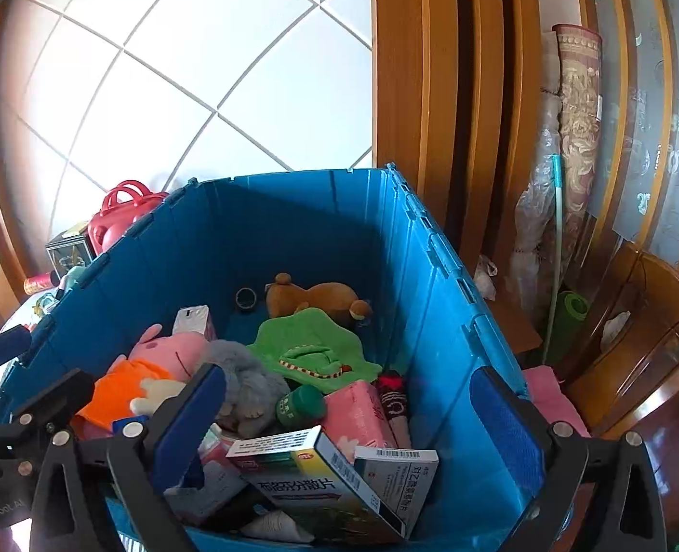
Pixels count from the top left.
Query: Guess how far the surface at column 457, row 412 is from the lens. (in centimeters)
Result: approximately 18.5 centimeters
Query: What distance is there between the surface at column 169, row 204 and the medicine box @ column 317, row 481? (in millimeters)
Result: approximately 460 millimeters
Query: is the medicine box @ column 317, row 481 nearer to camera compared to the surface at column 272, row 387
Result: yep
